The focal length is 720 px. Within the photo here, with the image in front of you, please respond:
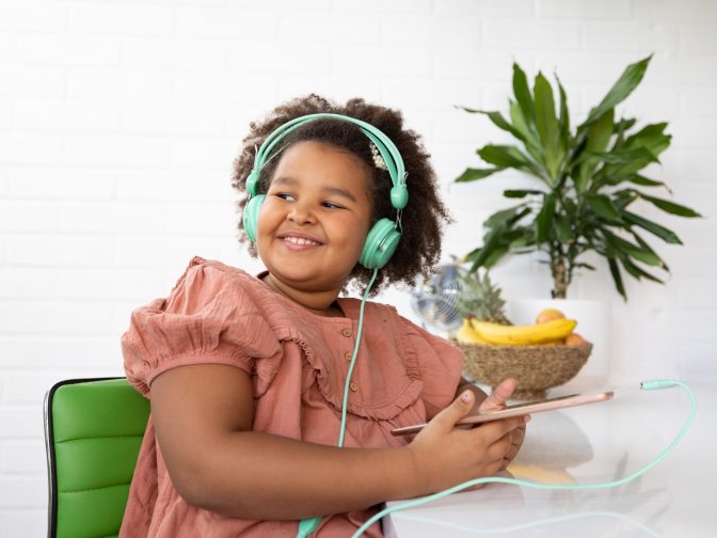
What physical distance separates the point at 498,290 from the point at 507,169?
57 centimetres

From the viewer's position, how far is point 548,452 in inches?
45.3

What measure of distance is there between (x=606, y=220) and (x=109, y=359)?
5.55 feet

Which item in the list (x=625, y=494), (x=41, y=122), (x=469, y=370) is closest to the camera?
(x=625, y=494)

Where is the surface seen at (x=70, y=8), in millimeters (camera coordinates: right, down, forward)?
(-976, -886, 2453)

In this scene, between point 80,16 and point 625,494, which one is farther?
point 80,16

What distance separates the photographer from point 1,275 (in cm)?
242

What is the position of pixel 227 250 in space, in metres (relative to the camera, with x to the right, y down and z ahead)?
(-0.45, -0.06, 2.46)

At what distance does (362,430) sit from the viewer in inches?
38.0

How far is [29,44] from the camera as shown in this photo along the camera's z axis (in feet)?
8.01

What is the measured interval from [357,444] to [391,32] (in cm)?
190

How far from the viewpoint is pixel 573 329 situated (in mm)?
2033

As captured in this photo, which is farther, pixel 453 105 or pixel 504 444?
pixel 453 105

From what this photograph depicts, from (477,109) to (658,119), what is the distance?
2.14 feet

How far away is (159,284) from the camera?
2.44 m

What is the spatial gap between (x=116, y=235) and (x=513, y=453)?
1816 mm

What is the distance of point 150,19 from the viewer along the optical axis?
2471 mm

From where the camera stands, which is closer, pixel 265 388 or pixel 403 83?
pixel 265 388

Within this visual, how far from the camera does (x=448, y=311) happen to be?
7.71 ft

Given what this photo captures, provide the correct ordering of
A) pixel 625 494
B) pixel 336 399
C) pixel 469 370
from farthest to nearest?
pixel 469 370
pixel 336 399
pixel 625 494

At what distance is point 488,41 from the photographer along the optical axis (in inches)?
99.6

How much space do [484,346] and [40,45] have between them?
1.80 metres

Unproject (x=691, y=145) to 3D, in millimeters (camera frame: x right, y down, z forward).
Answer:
(1196, -442, 2562)
